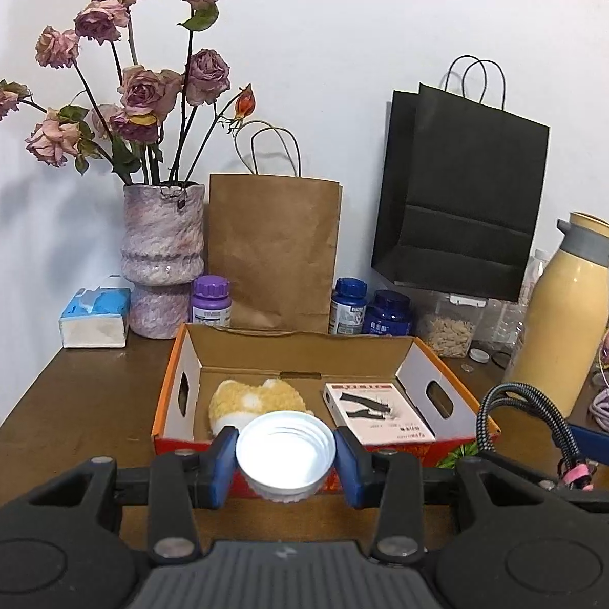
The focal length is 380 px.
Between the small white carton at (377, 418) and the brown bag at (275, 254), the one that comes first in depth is the small white carton.
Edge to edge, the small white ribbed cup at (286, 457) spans 4 cm.
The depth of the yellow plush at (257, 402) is 37 cm.
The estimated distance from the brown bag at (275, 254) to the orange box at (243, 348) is 16 cm.
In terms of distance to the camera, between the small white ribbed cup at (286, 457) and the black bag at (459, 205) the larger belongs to the black bag.
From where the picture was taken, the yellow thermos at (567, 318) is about 44 cm away.
